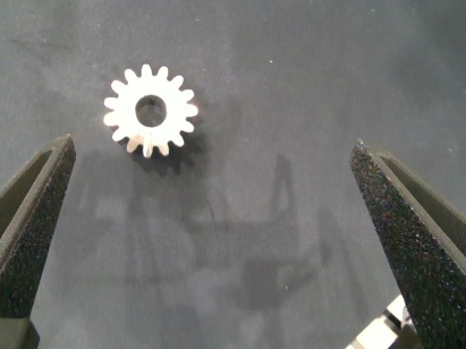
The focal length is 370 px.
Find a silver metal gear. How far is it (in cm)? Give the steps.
Pixel: (151, 86)
Edges: (112, 111), (197, 111)
Size in pixels = 197 − 112 = 85 px
Actual size ≈ 3.8 cm
Depth = focal length × actual size ÷ size in pixels = 370 × 3.8 ÷ 85 = 16.5 cm
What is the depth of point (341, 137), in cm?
21.0
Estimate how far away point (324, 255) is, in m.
0.210
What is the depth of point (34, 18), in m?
0.182
